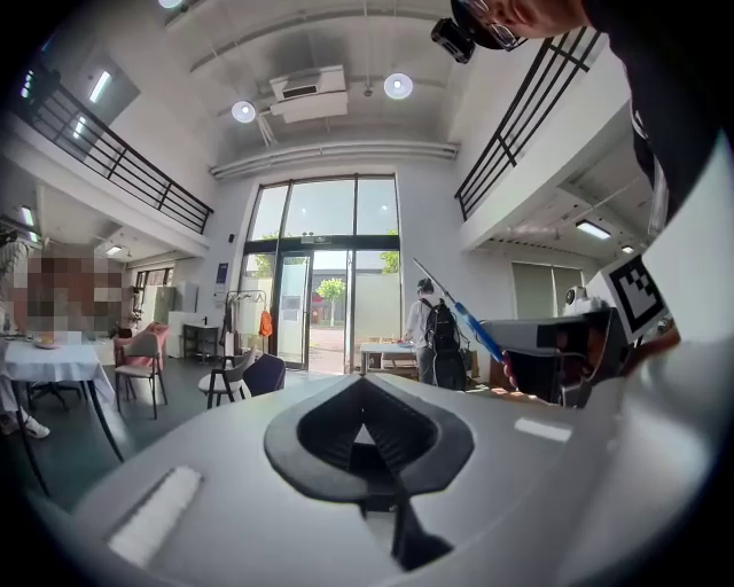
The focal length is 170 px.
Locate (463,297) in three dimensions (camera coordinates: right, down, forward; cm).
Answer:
(192.0, 11.7, 303.2)

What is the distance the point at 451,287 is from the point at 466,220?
59.32 inches

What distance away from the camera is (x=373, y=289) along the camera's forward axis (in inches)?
132.54

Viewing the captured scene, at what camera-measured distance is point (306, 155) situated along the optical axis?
3.306 m

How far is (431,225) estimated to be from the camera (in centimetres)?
328.6

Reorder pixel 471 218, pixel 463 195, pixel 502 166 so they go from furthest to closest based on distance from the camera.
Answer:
pixel 463 195 > pixel 471 218 > pixel 502 166

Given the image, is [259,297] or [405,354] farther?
[259,297]

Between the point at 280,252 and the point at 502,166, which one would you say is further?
the point at 280,252

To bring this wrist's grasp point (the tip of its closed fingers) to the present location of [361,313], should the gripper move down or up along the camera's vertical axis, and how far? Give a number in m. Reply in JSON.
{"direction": "down", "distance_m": 0.374}

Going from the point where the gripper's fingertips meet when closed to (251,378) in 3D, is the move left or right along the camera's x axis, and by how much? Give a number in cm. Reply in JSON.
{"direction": "left", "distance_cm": 77.9}

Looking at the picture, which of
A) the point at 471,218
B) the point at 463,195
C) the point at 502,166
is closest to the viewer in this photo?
the point at 502,166

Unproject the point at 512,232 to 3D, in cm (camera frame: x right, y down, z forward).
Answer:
(291.0, -116.1, 267.7)

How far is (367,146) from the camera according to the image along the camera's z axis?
3.260 m

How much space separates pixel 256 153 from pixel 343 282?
4199 millimetres

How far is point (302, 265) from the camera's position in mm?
3479

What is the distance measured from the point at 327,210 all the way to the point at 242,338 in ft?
11.090

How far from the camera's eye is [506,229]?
2616 mm

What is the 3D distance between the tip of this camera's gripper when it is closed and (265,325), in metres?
3.312

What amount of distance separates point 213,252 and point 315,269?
2.492 metres

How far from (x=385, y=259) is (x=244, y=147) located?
512.2 centimetres

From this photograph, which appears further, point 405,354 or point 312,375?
point 312,375

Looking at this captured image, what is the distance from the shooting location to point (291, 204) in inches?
147.20

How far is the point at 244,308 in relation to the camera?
10.518ft

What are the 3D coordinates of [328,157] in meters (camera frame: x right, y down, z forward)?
(-0.817, -3.173, 3.463)

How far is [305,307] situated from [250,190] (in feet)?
10.649

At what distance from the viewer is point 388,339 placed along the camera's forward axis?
3.201 metres

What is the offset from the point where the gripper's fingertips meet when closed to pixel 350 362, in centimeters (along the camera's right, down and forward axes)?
(-25.2, 131.0, 303.7)
